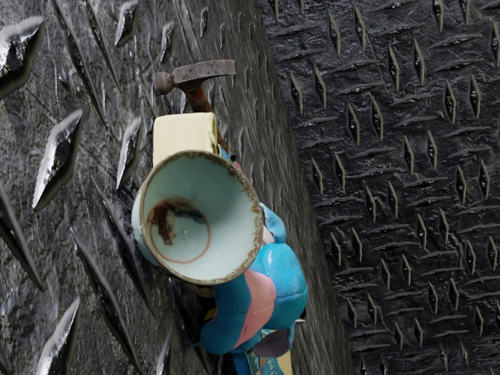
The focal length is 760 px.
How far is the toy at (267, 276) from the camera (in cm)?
102.9
